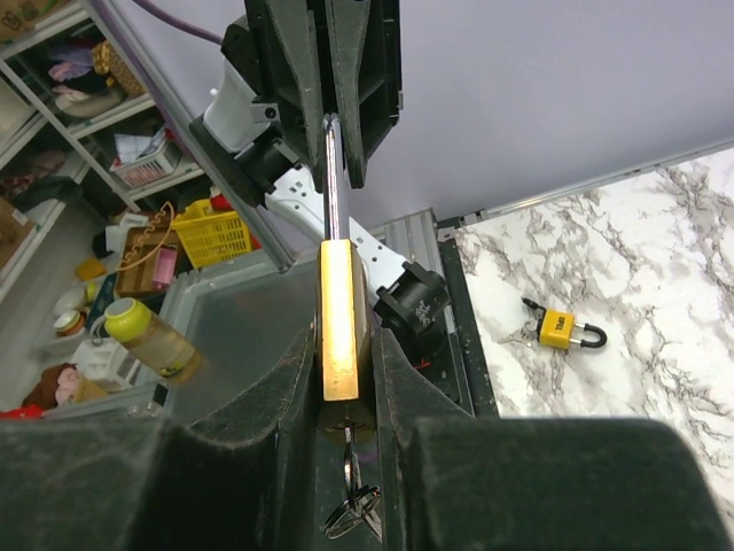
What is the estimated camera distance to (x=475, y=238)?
2.473 ft

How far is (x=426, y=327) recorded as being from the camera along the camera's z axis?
55.0 centimetres

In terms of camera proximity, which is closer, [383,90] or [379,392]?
[379,392]

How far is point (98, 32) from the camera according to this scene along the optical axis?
1.903m

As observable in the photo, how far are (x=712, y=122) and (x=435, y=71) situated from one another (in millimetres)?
468

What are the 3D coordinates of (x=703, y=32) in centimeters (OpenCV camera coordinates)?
(46.4, -34.1, 62.0)

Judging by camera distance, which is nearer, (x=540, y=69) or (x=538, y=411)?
(x=538, y=411)

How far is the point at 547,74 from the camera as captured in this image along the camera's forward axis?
655 mm

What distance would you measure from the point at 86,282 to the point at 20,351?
0.469 meters

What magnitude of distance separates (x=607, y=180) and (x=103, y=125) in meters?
2.136

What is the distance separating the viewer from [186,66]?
0.628 meters

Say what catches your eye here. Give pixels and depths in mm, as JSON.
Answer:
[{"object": "brass padlock", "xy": [338, 321], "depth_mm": 111}]

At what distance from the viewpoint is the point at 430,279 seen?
0.546 metres

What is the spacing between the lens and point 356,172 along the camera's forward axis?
0.165m

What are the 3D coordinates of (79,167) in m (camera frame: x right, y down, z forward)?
(-1.493, -0.570, 2.291)

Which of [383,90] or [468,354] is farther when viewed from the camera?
[468,354]

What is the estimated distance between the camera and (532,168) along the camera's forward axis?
773 mm

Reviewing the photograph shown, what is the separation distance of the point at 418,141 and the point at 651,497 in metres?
0.743
